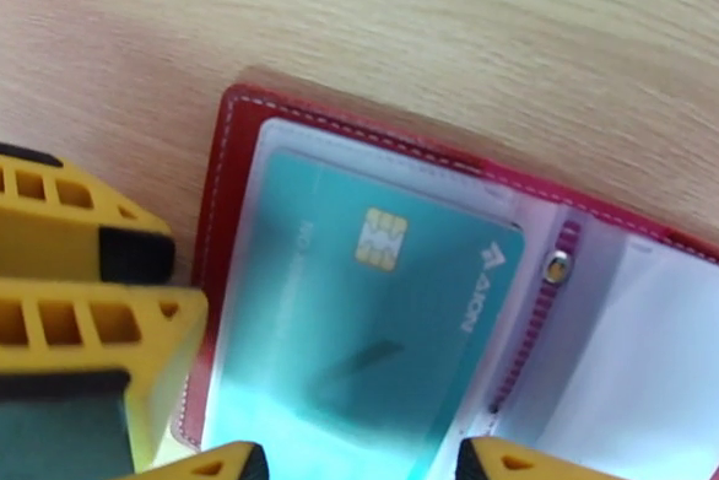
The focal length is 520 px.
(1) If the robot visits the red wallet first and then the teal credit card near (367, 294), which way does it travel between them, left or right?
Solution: right
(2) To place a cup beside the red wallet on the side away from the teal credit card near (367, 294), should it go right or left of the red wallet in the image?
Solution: left
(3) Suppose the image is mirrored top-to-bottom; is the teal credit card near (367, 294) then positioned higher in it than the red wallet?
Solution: yes
